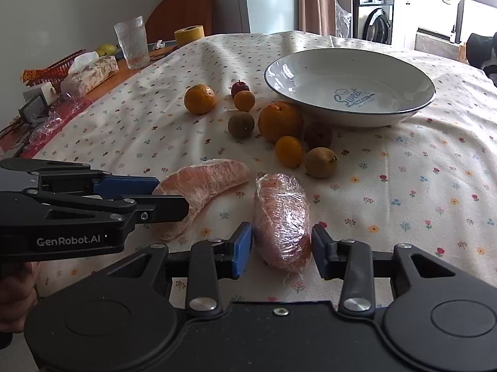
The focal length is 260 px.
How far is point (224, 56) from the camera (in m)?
0.46
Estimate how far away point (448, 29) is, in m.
2.03
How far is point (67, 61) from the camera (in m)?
0.55
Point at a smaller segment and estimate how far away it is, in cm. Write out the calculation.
Pixel: (281, 215)
Edge pixels: (253, 224), (309, 221)
Apparent size = √((309 − 253)² + (224 − 221)²) = 56 px
True size ≈ 3.0 cm
Depth = focal length × true size ÷ apparent size = 260 × 3.0 ÷ 56 = 13.9 cm
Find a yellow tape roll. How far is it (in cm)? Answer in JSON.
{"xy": [189, 35], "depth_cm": 59.4}
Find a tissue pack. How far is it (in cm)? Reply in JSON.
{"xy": [94, 69], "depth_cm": 47.1}
